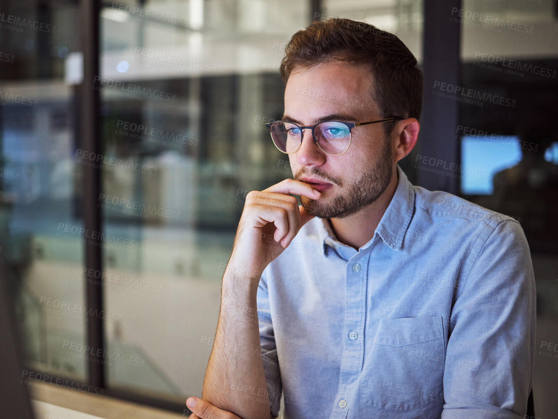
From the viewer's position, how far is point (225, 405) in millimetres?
1273

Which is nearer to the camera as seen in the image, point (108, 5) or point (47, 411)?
point (47, 411)

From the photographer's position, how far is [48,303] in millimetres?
3991

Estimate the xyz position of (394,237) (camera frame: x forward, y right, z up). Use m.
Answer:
(1.30, 0.33, -0.08)

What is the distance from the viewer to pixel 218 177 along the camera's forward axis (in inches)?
138

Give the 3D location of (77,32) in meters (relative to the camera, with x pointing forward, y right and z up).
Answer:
(3.62, -1.62, 1.42)

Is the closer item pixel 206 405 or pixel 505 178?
pixel 206 405

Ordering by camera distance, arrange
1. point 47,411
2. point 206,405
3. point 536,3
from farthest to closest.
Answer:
point 536,3 > point 47,411 > point 206,405

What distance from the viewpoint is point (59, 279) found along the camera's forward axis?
405 cm

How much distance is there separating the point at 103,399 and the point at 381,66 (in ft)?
8.39

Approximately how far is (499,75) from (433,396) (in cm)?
172

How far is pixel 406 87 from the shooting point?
4.77ft

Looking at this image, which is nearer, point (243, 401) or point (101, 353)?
point (243, 401)

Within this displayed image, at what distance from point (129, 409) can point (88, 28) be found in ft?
7.43

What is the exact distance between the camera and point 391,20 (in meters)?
2.71

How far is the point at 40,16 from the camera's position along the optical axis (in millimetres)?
3852

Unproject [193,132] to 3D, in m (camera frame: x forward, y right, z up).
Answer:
(3.53, -0.67, 0.60)

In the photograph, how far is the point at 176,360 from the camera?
11.8ft

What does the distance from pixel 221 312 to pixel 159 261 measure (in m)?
2.53

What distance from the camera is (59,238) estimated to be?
161 inches

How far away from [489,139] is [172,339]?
109 inches

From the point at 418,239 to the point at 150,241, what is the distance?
9.37ft

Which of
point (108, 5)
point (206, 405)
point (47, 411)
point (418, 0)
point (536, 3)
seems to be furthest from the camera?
point (108, 5)
